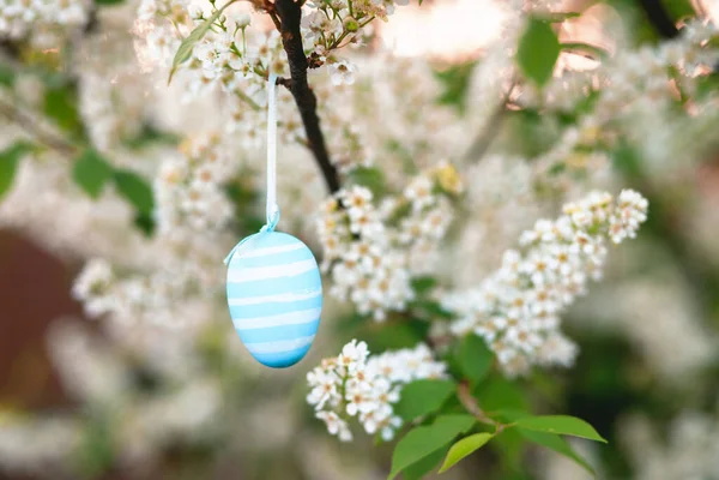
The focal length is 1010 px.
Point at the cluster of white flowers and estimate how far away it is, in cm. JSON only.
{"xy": [544, 281], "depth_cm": 48.2}
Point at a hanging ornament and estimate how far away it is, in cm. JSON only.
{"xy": [273, 279], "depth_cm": 41.0}
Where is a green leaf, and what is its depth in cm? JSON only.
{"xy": [560, 426], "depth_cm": 39.1}
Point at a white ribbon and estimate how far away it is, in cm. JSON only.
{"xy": [272, 153], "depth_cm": 41.3}
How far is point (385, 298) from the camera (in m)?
0.522
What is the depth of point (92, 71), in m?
0.643
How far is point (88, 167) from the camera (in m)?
0.559
